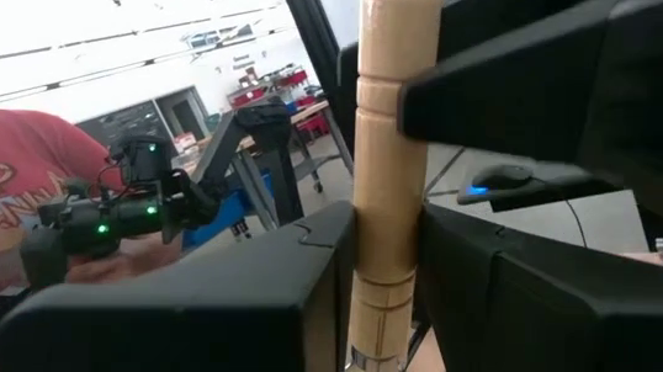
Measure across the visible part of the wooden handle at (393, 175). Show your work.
True size ≈ 1.7 cm
Edges: (354, 172), (425, 179)
Size in pixels = √((425 - 354)² + (179 - 172)²) = 71 px
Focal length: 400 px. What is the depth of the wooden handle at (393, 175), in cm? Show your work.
Depth = focal length · true size / size in pixels = 400 · 1.7 / 71 = 9.6 cm
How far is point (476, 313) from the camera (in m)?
0.07
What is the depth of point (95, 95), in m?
3.70
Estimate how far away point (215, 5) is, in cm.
423.7
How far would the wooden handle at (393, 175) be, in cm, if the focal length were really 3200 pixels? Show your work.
Depth = focal length · true size / size in pixels = 3200 · 1.7 / 71 = 76.6 cm
